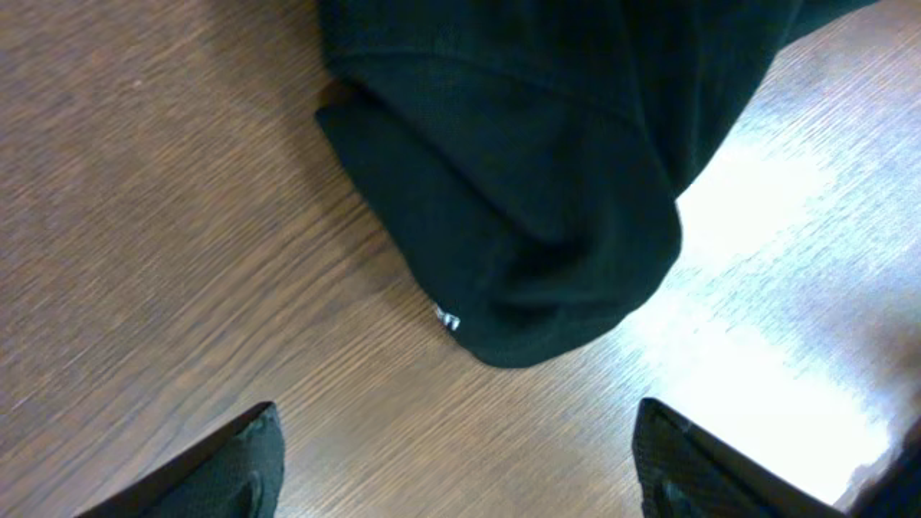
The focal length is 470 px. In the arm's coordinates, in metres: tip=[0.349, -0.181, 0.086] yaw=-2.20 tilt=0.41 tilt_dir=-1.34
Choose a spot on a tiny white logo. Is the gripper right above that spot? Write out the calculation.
Tiny white logo: pixel (452, 323)
Where the gripper would land: (394, 307)
Offset right in the picture ≈ 0.018 m
Offset up in the picture ≈ -0.001 m
Picture right, in the arm's axes = (cos(yaw), sin(yaw)) = (cos(-2.20), sin(-2.20)) = (-0.589, -0.808)
Picture up, in the arm's axes = (-sin(yaw), cos(yaw)) = (0.808, -0.589)
Move = offset right * picture right + offset up * picture up = 0.018 * (-0.589, -0.808) + (-0.001) * (0.808, -0.589) = (-0.011, -0.014) m
New position = tip + move = (0.349, -0.181) + (-0.011, -0.014) = (0.338, -0.195) m
Length of the move = sqrt((-0.011)^2 + (-0.014)^2) = 0.018 m
Lined up (within 0.02 m)? 0.018 < 0.02, so yes
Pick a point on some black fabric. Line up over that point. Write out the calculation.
Black fabric: pixel (525, 134)
Where the gripper would land: (394, 307)
Offset right in the picture ≈ 0.040 m
Offset up in the picture ≈ 0.066 m
Picture right, in the arm's axes = (cos(yaw), sin(yaw)) = (cos(-2.20), sin(-2.20)) = (-0.589, -0.808)
Picture up, in the arm's axes = (-sin(yaw), cos(yaw)) = (0.808, -0.589)
Move = offset right * picture right + offset up * picture up = 0.040 * (-0.589, -0.808) + 0.066 * (0.808, -0.589) = (0.030, -0.071) m
New position = tip + move = (0.349, -0.181) + (0.030, -0.071) = (0.379, -0.252) m
Length of the move = sqrt(0.030^2 + (-0.071)^2) = 0.077 m
Lined up before the move (within 0.02 m)? 0.077 >= 0.02, so no
